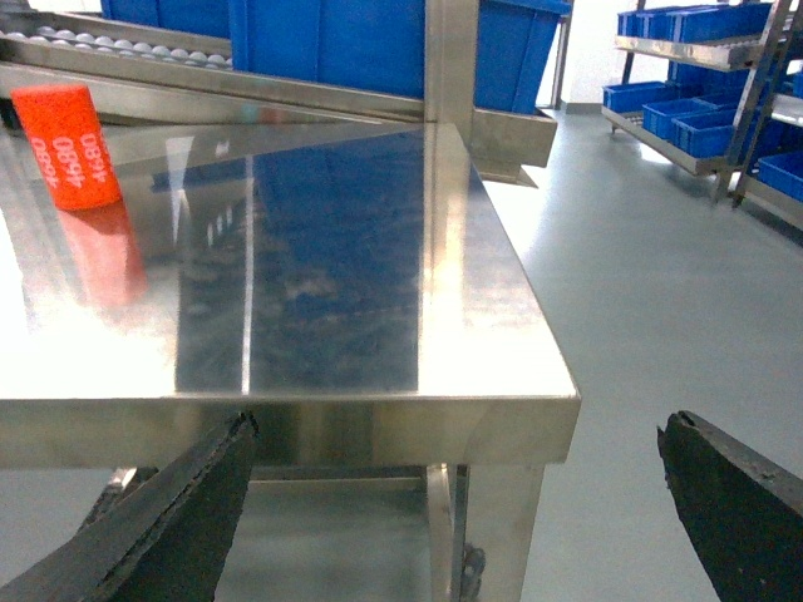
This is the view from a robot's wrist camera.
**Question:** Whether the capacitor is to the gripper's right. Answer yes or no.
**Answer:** No

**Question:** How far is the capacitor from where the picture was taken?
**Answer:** 36 centimetres

